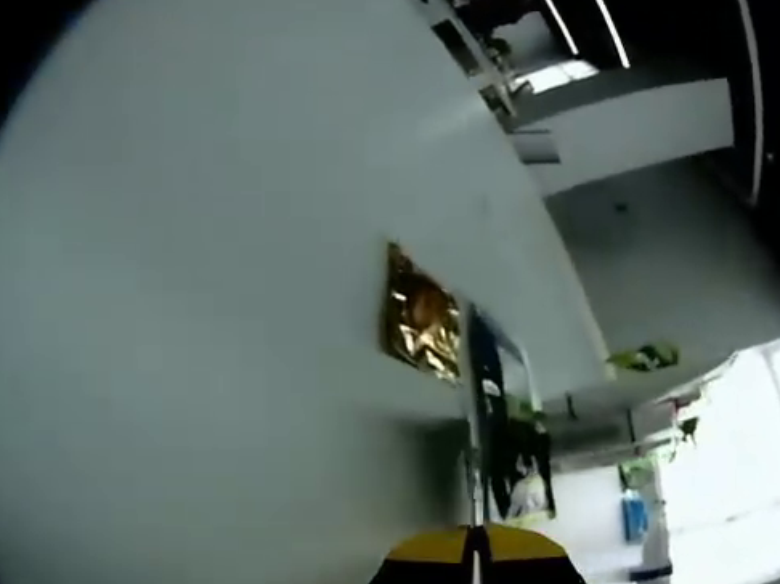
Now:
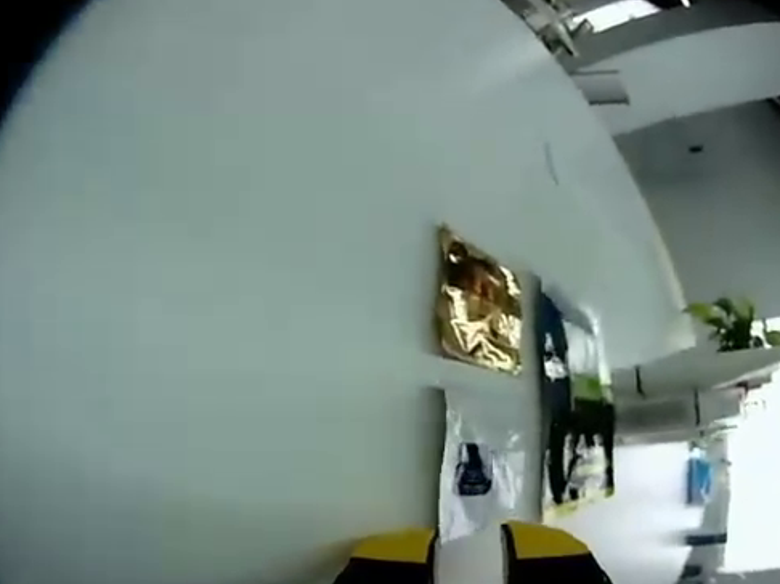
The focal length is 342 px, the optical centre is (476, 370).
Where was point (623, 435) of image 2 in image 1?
[559, 460]
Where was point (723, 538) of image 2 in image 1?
[667, 570]
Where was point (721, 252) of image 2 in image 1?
[643, 305]
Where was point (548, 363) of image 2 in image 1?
[484, 381]
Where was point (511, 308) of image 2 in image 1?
[450, 325]
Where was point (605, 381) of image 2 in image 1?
[537, 408]
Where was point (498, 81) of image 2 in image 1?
[445, 128]
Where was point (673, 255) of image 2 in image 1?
[595, 311]
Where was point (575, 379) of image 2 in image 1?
[509, 399]
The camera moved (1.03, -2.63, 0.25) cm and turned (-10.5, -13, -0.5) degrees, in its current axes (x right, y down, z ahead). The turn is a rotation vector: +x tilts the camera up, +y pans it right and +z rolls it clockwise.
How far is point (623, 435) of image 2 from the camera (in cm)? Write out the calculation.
In image 1: (559, 460)
Lens distortion: too large to triangulate
Depth by eye ~ 26.2 cm
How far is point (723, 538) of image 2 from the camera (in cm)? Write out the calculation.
In image 1: (667, 570)
Lens distortion: too large to triangulate
Depth by eye ~ 66.0 cm
